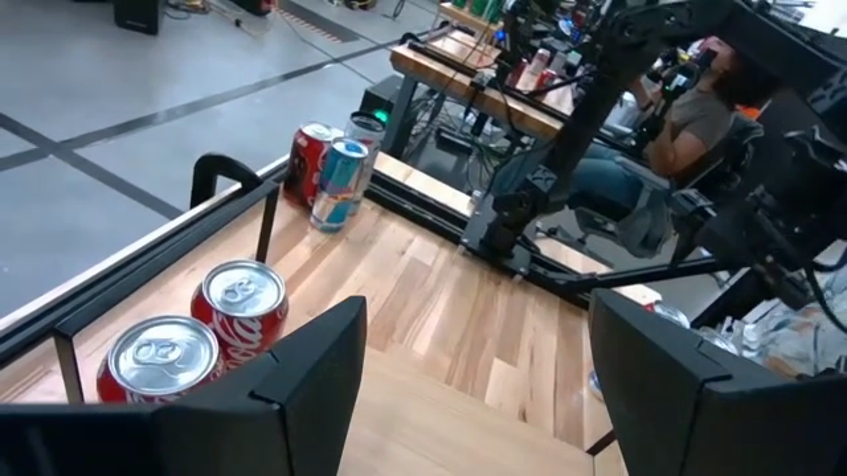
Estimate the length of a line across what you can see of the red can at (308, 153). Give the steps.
Physical span: about 13.0 cm
Opposite edges: (292, 201), (320, 122)
Apparent span = sqrt((320 - 292)^2 + (201 - 122)^2) = 84 px
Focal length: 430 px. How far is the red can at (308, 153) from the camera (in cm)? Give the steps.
Depth = focal length * physical span / apparent span = 430 * 13.0 / 84 = 66.5 cm
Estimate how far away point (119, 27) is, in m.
3.004
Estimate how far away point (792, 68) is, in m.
0.439
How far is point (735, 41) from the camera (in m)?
0.468
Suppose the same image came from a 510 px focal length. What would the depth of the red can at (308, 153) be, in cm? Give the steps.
Depth = focal length * physical span / apparent span = 510 * 13.0 / 84 = 78.9 cm
